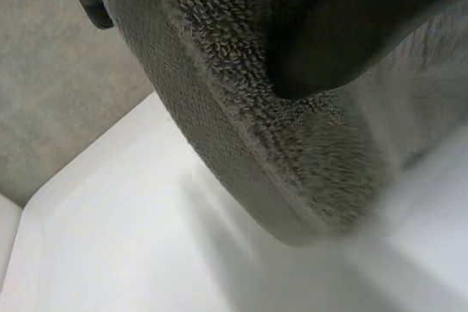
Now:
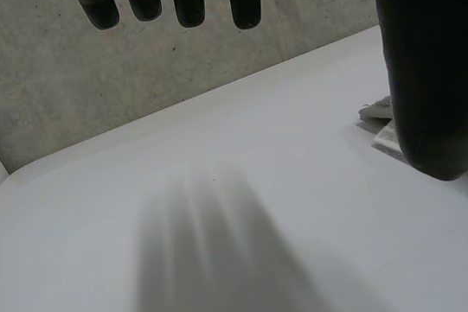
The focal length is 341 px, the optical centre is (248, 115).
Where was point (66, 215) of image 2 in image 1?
[112, 231]
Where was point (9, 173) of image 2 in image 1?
[22, 206]
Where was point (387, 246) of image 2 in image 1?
[421, 174]
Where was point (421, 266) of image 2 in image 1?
[455, 183]
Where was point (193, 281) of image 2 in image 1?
[269, 252]
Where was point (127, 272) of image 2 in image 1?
[205, 263]
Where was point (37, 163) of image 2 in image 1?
[46, 189]
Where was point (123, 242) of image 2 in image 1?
[184, 239]
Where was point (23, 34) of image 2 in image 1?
out of view
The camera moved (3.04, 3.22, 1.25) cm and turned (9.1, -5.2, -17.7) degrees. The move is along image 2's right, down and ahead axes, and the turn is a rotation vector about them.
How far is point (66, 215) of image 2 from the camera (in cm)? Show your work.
Same point in image 1: (112, 231)
Lens distortion: small
Without the rotation = (112, 231) rotated by (-9.1, 5.2, 17.7) degrees = (102, 244)
Parallax in x = 102 - 66 = 36 px
Pixels from centre = 102 - 248 = -146 px
Depth = (focal length * move right - pixels from centre * move ahead) / parallax = (341 * 3.04 - (-146) * 1.25) / 36 = (1036.64 - (-182.5)) / 36 = 1219.14 / 36 = 33.9 cm
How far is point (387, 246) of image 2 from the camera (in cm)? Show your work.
Same point in image 1: (421, 174)
Lens distortion: small
Without the rotation = (421, 174) rotated by (-9.1, 5.2, 17.7) degrees = (434, 297)
Parallax in y = 297 - 246 = 51 px
Pixels from centre = 297 - 115 = 182 px
Depth = (focal length * move down - pixels from centre * move ahead) / parallax = (341 * 3.22 - 182 * 1.25) / 51 = (1098.02 - 227.5) / 51 = 870.52 / 51 = 17.1 cm
